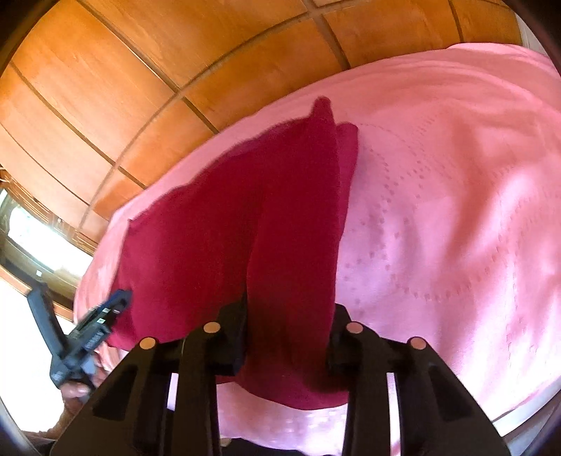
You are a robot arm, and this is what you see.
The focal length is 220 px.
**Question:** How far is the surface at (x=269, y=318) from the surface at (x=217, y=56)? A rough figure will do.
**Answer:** 0.43m

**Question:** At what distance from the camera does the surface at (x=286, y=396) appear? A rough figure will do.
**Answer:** 0.08m

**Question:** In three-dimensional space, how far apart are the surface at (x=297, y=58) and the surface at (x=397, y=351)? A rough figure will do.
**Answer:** 0.44m

